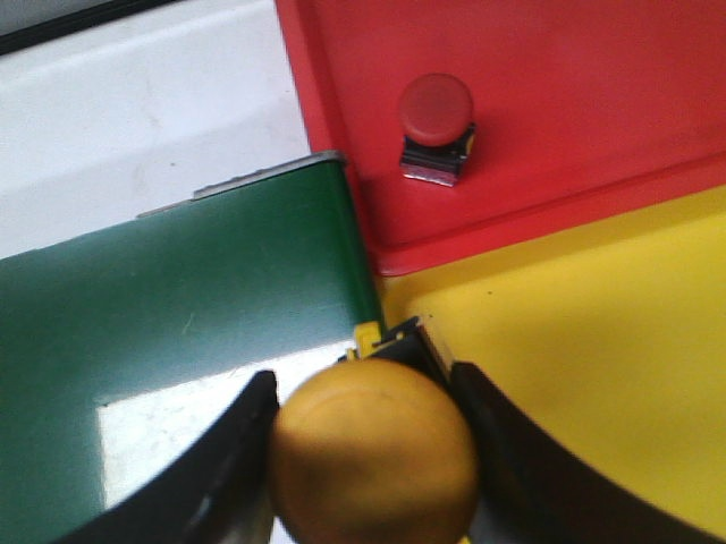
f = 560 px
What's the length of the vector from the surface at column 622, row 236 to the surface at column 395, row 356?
257 millimeters.
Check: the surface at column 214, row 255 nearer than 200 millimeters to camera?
No.
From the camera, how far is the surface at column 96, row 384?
281 millimeters.
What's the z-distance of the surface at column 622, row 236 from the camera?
332 millimeters.
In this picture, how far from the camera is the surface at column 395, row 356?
124 millimeters.
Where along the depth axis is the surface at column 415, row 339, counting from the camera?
128 millimeters.
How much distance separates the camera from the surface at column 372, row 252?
317 millimeters.
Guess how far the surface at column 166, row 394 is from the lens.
277 millimeters.
